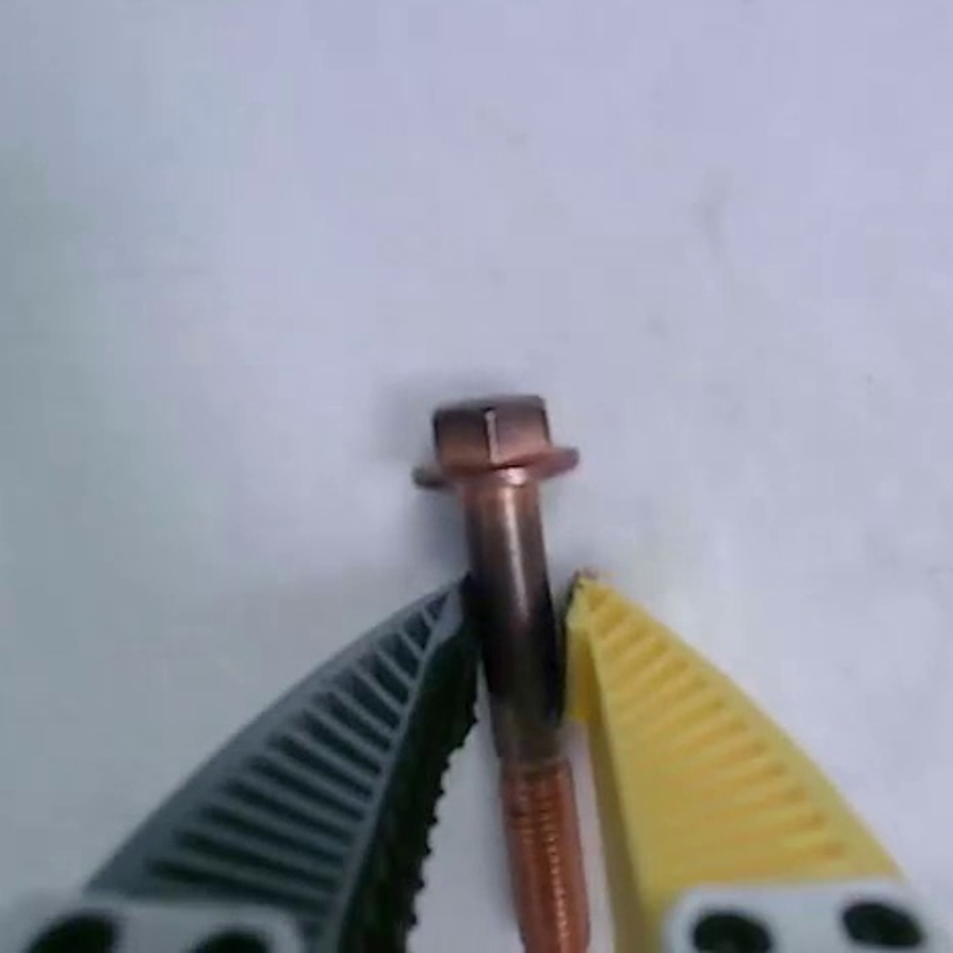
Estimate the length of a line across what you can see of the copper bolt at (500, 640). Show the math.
Actual size ≈ 5.5 cm
Opposite edges: (494, 399), (506, 856)
Size in pixels = √((506 - 494)² + (856 - 399)²) = 457 px
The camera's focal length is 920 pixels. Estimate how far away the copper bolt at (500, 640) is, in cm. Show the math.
Depth = focal length · actual size / size in pixels = 920 · 5.5 / 457 = 11.1 cm
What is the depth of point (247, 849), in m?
0.081
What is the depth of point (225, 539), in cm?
12.0
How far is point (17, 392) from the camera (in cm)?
12.2
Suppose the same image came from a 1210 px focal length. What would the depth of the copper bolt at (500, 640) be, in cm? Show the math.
Depth = focal length · actual size / size in pixels = 1210 · 5.5 / 457 = 14.6 cm
